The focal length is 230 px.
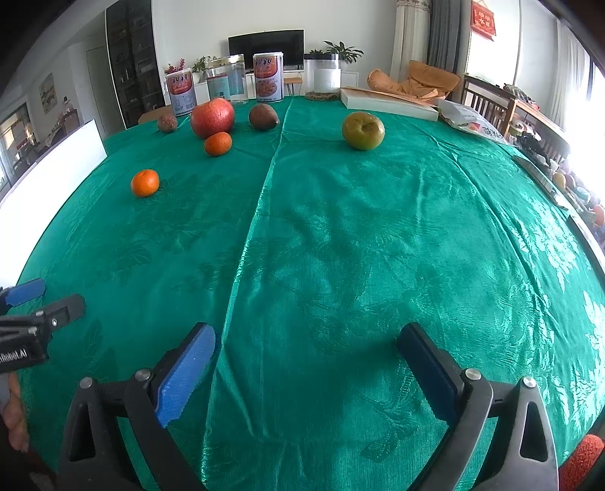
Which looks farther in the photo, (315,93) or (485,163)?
(315,93)

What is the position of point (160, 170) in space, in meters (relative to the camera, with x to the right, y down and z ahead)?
(-0.183, -0.112, 0.237)

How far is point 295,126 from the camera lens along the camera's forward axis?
0.993 ft

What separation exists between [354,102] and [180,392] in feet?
1.60

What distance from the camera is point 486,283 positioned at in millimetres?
130

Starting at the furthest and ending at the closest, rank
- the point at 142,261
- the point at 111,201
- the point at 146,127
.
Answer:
1. the point at 146,127
2. the point at 111,201
3. the point at 142,261

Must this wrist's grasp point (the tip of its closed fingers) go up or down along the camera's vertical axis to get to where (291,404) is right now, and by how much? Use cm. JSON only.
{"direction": "down", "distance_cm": 2.9}

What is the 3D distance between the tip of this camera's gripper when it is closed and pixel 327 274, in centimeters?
3.2

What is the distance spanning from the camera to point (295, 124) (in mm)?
307

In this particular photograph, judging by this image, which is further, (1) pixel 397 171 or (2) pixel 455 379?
(1) pixel 397 171

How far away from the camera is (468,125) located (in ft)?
1.06

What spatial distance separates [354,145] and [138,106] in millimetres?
3491

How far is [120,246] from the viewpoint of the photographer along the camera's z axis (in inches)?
6.14

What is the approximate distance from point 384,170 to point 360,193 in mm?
55

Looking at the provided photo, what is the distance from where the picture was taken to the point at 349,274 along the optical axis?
13.8 centimetres

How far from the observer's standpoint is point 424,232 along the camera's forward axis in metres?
0.16

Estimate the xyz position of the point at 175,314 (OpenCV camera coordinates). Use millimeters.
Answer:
(-77, 32, 120)

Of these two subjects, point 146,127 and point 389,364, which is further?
point 146,127

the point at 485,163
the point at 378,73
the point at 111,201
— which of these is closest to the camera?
the point at 111,201

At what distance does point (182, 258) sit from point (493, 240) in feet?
0.83

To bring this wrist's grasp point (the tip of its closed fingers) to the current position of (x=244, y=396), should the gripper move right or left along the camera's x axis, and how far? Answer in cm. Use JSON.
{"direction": "left", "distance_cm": 3.0}

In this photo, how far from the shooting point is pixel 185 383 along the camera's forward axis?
0.07 metres

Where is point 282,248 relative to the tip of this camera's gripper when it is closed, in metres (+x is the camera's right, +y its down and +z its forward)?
(-0.016, -0.044, 0.022)

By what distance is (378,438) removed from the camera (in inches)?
3.11

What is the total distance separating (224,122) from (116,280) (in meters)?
0.25

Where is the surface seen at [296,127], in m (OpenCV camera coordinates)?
(-0.013, -0.191, 0.298)

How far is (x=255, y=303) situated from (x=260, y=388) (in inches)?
1.84
